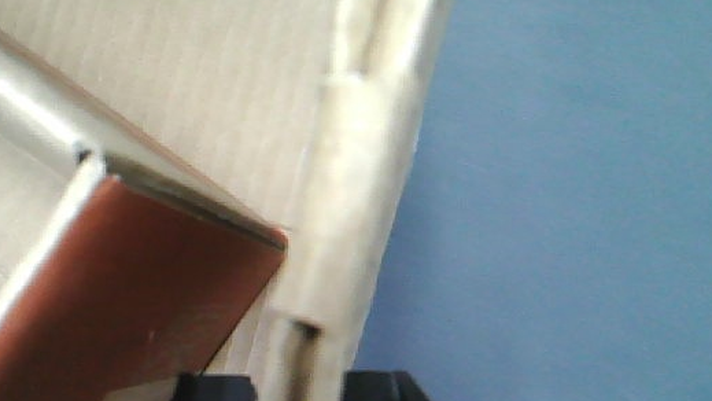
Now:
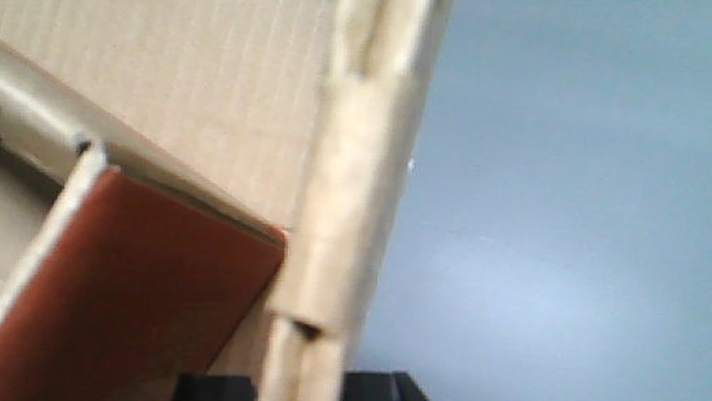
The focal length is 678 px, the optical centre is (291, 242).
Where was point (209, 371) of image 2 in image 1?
[208, 371]
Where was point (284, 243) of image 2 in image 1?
[284, 244]
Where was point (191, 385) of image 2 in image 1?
on the gripper
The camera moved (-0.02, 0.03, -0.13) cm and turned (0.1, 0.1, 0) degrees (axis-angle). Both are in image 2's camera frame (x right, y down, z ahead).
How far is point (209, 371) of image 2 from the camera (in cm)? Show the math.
In image 1: (208, 371)
Lens distortion: small
Without the rotation = (208, 371) rotated by (-0.1, -0.1, 0) degrees = (207, 372)
Parallax in x = 207 - 209 = -2 px, too small to triangulate
Depth ≈ 19.9 cm
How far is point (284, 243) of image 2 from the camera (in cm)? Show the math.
In image 1: (284, 244)
Lens distortion: small
Without the rotation = (284, 244) rotated by (-0.1, -0.1, 0) degrees = (283, 245)
Parallax in y = 245 - 243 = 2 px, too small to triangulate
Depth ≈ 21.3 cm
